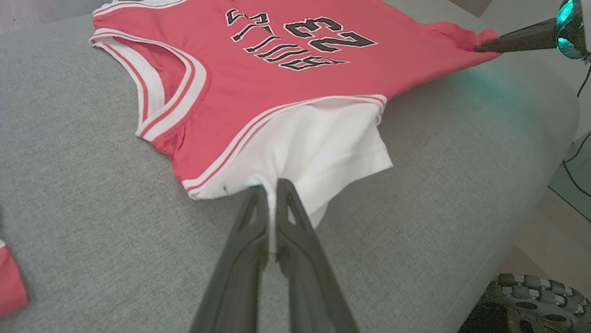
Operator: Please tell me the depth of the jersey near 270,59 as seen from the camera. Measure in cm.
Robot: 29.0
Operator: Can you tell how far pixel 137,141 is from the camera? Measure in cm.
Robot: 21.0
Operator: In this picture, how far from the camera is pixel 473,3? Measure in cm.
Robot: 95.9
